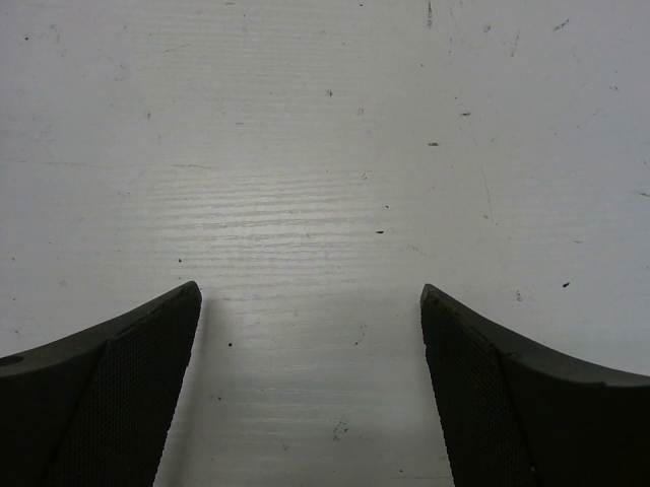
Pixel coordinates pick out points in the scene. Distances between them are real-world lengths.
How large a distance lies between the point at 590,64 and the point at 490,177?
0.079 meters

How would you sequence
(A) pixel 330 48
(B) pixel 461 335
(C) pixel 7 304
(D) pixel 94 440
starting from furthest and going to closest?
(A) pixel 330 48 > (C) pixel 7 304 > (B) pixel 461 335 > (D) pixel 94 440

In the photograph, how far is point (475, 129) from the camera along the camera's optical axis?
178 mm

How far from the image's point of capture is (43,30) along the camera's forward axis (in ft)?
0.605

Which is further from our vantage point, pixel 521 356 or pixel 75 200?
pixel 75 200

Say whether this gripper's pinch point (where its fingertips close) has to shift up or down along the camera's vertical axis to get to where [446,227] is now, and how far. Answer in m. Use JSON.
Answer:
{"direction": "up", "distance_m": 0.026}

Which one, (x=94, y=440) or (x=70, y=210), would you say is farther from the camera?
(x=70, y=210)

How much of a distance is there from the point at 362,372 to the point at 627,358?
106mm

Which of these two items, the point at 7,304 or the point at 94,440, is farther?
the point at 7,304

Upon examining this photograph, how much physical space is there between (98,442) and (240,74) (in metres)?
0.156

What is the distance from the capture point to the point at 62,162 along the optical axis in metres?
0.170

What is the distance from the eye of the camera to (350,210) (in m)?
0.168

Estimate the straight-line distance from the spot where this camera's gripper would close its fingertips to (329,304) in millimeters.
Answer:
14

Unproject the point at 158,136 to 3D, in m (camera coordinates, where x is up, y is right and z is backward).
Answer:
(0.050, -0.073, -0.174)

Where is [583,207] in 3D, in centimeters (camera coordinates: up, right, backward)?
(1.8, 11.2, -17.1)

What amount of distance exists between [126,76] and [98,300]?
10.2 centimetres

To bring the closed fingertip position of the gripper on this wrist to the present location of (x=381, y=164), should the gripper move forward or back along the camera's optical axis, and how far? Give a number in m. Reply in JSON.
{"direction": "forward", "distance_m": 0.024}

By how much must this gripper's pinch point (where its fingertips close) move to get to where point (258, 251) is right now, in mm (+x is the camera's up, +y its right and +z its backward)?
(16, -21, -14)

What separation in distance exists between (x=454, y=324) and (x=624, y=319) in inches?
3.91

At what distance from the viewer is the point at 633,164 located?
0.175m

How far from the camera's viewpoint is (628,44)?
0.189m

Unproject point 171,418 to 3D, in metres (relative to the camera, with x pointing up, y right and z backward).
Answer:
(-0.053, -0.048, -0.124)

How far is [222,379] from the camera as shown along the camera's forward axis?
15.2 cm

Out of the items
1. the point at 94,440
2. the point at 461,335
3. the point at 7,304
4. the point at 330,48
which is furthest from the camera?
the point at 330,48

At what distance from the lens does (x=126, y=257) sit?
16.2cm

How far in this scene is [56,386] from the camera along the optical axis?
0.231 feet

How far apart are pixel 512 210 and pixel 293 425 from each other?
126 millimetres
